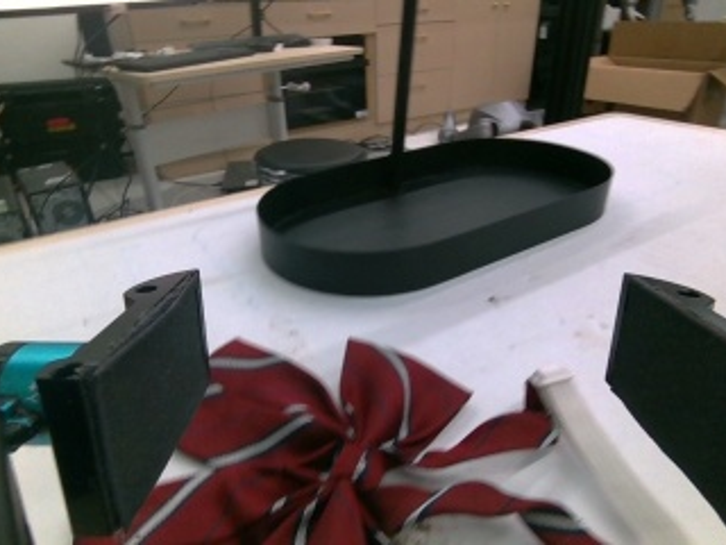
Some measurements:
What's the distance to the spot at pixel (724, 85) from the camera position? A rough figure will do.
174 cm
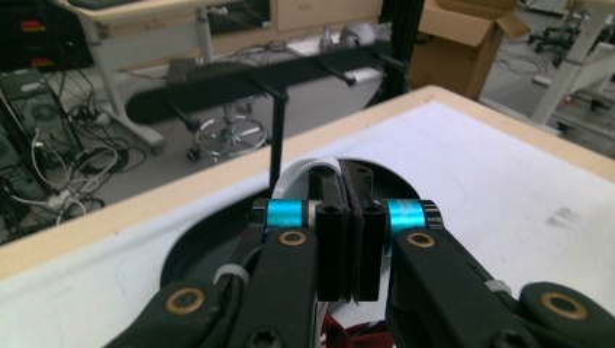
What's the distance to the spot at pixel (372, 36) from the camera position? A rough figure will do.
237 cm
